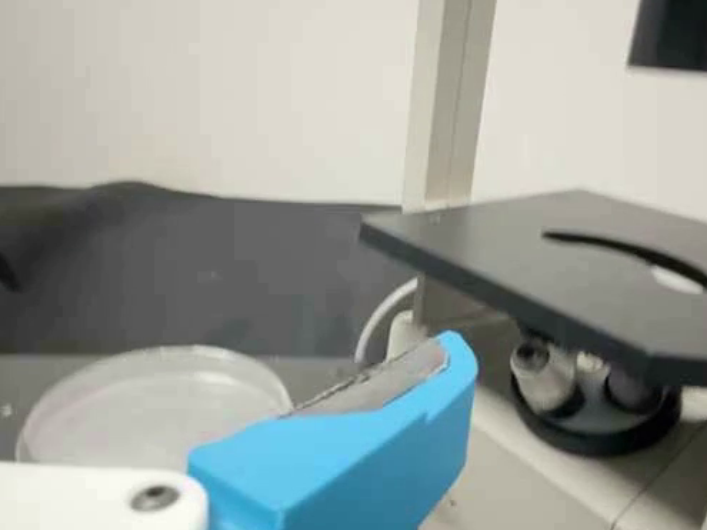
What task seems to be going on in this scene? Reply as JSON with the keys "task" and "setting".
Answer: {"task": "handling a round dish near a microscope", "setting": "lab bench"}
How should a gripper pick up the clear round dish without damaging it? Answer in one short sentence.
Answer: Grip it gently by its rim and keep it level.
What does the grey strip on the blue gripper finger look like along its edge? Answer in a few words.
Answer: Rough and ragged
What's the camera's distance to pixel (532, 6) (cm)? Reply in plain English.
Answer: Roughly 100.5 cm.
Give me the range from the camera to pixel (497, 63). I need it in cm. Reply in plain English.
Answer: I'd estimate 102.3 cm.
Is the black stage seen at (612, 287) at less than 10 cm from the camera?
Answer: Nope.
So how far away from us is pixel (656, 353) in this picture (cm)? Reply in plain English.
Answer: Somewhere near 19.0 cm.
